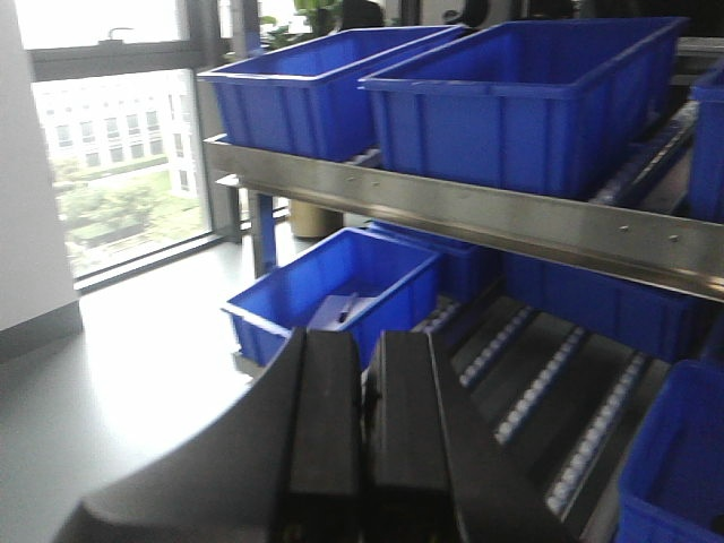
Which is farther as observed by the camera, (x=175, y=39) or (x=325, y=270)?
(x=175, y=39)

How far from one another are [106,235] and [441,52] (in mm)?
1742

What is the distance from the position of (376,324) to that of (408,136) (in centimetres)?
49.1

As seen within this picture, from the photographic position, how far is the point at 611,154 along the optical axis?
889mm

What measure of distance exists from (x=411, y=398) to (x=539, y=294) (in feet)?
4.62

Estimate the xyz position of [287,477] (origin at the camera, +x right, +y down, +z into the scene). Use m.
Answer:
(-0.008, 0.030, 0.072)

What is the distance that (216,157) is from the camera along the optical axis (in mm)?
1246

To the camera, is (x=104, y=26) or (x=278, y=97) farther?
(x=104, y=26)

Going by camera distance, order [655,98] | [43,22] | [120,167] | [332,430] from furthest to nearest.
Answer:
[120,167]
[43,22]
[655,98]
[332,430]

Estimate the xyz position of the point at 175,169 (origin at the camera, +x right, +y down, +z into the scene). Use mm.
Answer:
(-772, -341, 2480)

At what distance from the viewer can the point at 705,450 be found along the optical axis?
3.381 ft

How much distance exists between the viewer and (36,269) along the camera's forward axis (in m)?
1.80

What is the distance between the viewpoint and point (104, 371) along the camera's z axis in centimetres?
169.9

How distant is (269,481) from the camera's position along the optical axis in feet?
0.23

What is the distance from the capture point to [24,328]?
1.80m

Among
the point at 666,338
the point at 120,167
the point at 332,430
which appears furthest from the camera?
the point at 120,167

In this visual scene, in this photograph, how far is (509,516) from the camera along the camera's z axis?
67 mm

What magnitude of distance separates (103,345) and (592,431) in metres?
1.49

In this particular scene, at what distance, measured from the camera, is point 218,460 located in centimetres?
7.2

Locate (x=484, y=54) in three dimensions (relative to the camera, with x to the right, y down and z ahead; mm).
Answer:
(274, -389, 1142)

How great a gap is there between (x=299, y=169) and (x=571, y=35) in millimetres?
618

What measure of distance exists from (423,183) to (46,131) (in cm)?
168.3

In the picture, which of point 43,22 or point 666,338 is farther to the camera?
point 43,22
